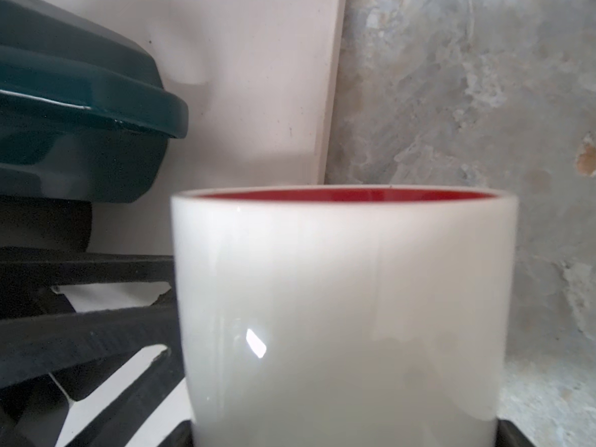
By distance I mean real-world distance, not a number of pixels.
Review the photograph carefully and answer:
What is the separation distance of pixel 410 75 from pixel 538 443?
0.458ft

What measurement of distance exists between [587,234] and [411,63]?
0.287 feet

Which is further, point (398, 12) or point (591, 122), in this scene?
point (398, 12)

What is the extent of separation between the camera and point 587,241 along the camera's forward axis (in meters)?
0.10

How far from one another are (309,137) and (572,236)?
110 mm

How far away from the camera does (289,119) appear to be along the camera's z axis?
0.16 m

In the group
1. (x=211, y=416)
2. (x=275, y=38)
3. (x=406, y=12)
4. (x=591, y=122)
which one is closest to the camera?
(x=211, y=416)

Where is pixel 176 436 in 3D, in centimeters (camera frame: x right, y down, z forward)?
(-2.9, 4.8, 8.4)

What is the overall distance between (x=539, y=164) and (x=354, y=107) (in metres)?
0.07

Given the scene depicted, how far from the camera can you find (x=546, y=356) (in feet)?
0.36

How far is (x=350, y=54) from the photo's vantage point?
0.483 ft

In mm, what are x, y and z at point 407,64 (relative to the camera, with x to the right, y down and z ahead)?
(45, -59, 135)

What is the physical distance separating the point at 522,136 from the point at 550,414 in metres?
0.09

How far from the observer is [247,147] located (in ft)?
0.56

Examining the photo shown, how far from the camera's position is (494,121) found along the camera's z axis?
0.12 meters

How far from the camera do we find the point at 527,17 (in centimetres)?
11.3

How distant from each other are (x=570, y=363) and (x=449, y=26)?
0.12 metres

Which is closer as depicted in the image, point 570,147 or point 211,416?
point 211,416

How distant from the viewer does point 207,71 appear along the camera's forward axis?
0.599 ft

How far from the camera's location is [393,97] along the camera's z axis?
0.14m

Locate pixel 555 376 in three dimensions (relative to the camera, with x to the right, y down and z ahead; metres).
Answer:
(0.092, 0.051, 0.107)

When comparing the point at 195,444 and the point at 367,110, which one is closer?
the point at 195,444

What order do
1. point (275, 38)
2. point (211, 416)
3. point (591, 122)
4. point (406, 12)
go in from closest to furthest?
point (211, 416)
point (591, 122)
point (406, 12)
point (275, 38)
